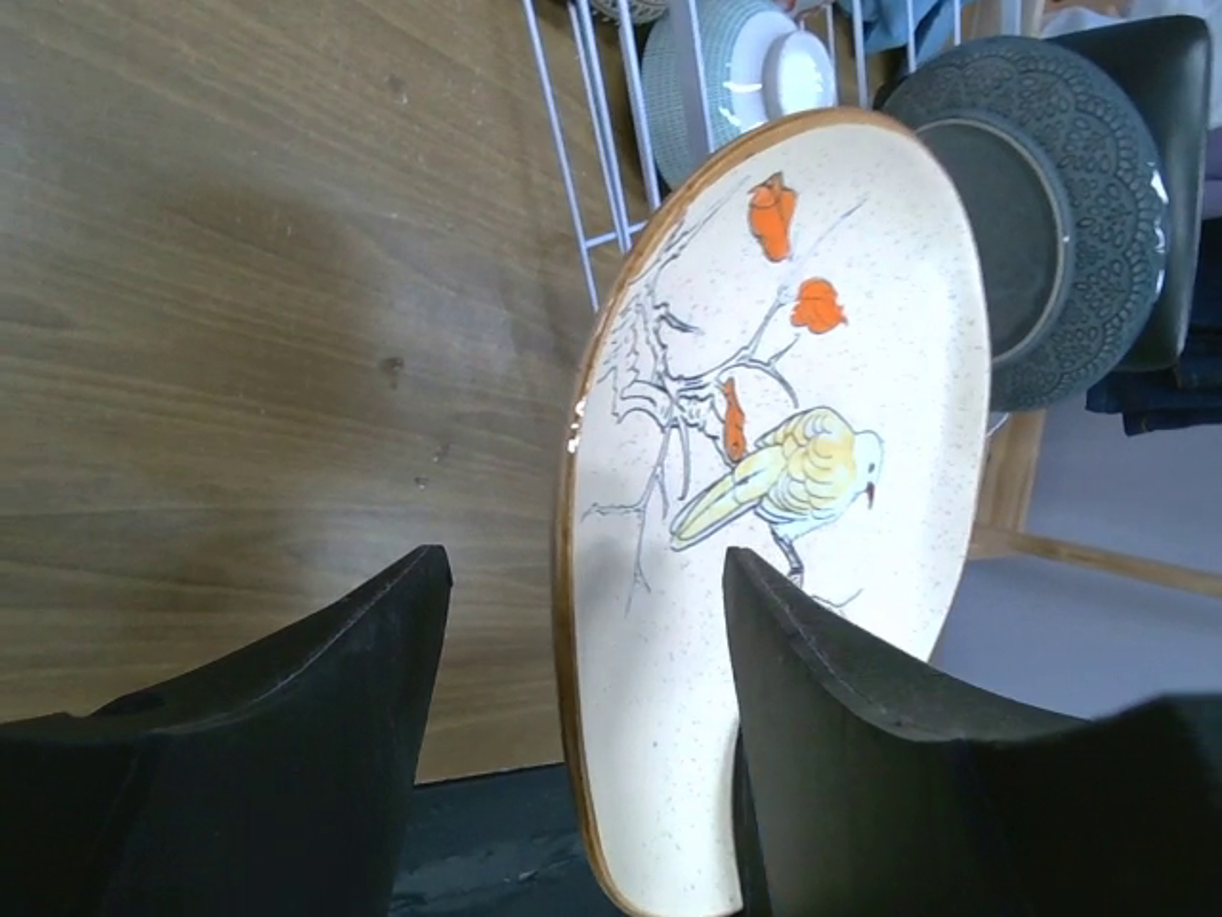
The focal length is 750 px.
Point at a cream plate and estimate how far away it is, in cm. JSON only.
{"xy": [783, 396], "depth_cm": 19.0}
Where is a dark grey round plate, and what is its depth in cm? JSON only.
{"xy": [1051, 157], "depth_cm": 37.2}
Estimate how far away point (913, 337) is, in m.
0.224
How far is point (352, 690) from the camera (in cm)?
9.5
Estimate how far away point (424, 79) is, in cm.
30.9
